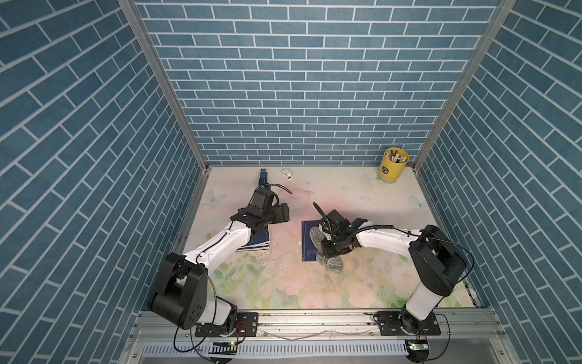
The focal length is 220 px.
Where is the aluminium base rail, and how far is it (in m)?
(307, 337), 0.733 m
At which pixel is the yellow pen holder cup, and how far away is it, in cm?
(392, 167), 108.7 cm
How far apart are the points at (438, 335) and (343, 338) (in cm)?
31.2
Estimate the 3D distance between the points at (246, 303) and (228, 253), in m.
0.37
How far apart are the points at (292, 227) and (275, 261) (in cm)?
16.5
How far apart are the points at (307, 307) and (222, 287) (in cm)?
32.6
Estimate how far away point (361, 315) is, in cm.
78.5
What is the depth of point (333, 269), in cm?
85.2
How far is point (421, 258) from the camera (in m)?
0.47
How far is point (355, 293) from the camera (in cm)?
82.2
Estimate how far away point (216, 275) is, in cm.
86.2
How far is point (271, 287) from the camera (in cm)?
83.3
